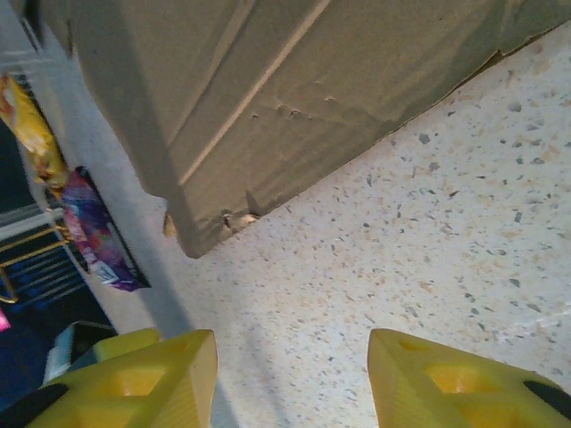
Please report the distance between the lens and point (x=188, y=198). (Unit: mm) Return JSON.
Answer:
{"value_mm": 243}
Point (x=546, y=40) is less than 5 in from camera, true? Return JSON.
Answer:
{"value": true}
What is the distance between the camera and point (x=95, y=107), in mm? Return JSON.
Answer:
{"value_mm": 317}
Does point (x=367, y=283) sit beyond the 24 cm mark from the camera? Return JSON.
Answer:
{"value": false}
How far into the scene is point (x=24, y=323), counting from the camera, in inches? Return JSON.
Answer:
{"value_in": 28.7}
